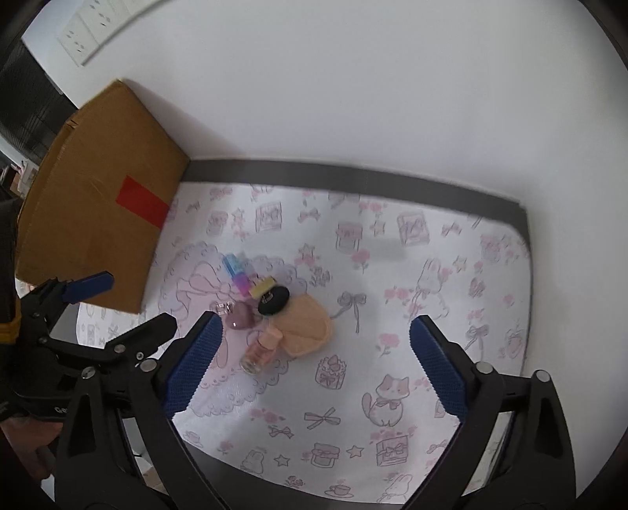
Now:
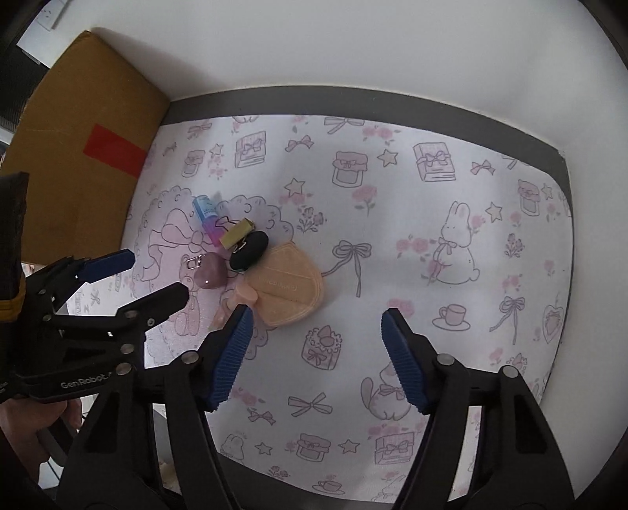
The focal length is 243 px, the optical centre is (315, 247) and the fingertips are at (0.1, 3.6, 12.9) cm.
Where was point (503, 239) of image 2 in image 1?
[467, 283]
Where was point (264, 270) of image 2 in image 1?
[287, 315]
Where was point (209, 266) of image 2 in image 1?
[238, 311]
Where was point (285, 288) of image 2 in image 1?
[304, 328]
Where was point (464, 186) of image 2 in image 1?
[435, 247]
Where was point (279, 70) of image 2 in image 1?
[291, 147]
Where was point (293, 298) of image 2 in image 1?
[309, 335]
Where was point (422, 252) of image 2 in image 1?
[403, 299]
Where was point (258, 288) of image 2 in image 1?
[283, 329]
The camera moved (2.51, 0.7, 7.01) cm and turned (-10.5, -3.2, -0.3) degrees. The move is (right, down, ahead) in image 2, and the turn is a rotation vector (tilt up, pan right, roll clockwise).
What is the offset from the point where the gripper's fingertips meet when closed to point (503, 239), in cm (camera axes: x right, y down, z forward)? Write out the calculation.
Same point in image 1: (467, 283)
Lens distortion: too large to triangulate
Depth by eye ≈ 17.2 cm
Right of the camera ≈ 17.2 cm
Down from the camera ≈ -0.8 cm
Offset = (right, down, depth) - fingertips = (17.2, -0.8, 17.2) - (0.1, 3.6, 12.9) = (17.1, -4.4, 4.3) cm
Between the fingers? no
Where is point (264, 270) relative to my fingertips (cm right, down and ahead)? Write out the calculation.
Same point in image 1: (287, 315)
Lens distortion: small
Corrected for the turn = (287, 315) rotated by (10.5, 3.2, 0.3) degrees = (301, 269)
Shift in x = 301 - 264 = 37 px
Pixels from centre = 301 - 315 = -14 px
Depth = (focal length × move right - pixels from centre × move ahead) / shift = (243 × 2.51 - (-14) × 7.01) / 37 = (609.93 - (-98.14)) / 37 = 708.07 / 37 = 19.1 cm
Right of the camera = (x - centre x) × depth / focal length = (264 - 315) × 19.1 / 243 = -4.0 cm
Down from the camera = (y - centre y) × depth / focal length = (270 - 247) × 19.1 / 243 = 1.8 cm
Offset = (right, down, depth) - fingertips = (-4.0, 1.8, 19.1) - (0.1, 3.6, 12.9) = (-4.1, -1.8, 6.2) cm
Between the fingers? no
